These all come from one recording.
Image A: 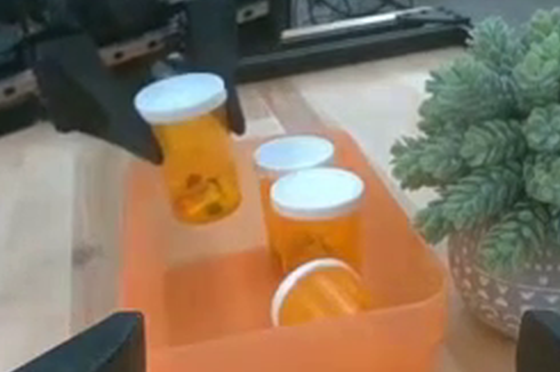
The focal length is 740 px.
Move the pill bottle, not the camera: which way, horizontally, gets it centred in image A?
right
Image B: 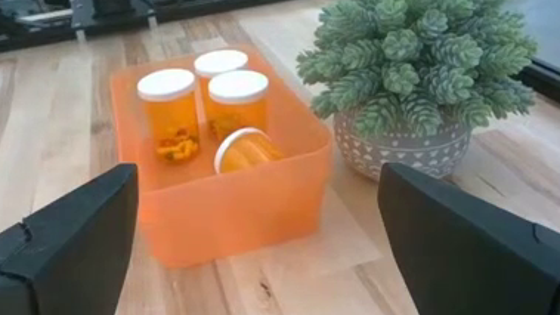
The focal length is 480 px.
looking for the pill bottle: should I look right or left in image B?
left
